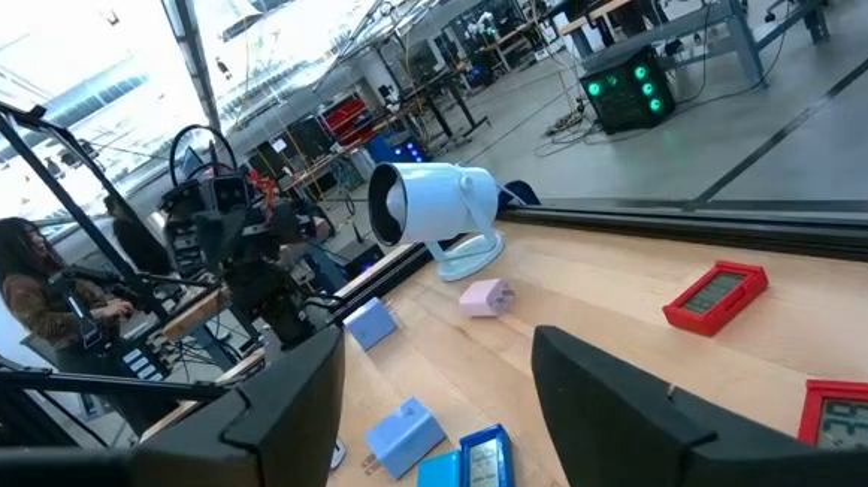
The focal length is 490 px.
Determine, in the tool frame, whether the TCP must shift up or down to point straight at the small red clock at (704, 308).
down

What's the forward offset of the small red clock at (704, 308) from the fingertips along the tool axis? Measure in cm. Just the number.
21.0

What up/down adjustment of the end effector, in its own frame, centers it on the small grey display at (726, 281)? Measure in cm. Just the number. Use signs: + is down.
+7.5

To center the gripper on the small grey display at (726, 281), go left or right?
right

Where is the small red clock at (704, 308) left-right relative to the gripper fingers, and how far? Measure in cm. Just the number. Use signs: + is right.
+20.2

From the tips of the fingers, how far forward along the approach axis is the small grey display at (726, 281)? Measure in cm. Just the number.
22.4

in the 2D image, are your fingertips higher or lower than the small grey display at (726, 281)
lower

